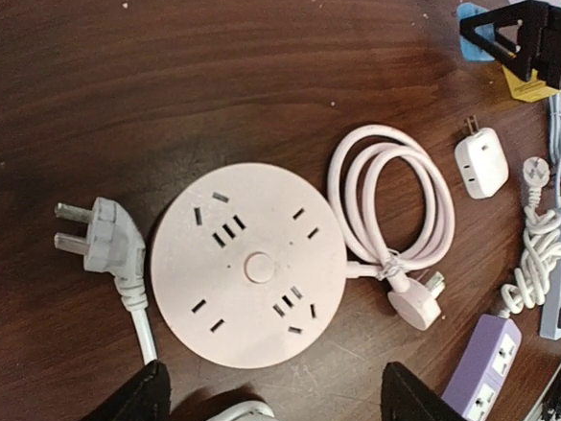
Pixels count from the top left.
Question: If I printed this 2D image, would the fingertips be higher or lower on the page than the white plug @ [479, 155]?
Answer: Lower.

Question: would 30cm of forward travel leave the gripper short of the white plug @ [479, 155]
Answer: No.

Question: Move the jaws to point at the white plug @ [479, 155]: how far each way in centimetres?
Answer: 18.3cm right, 3.3cm up.

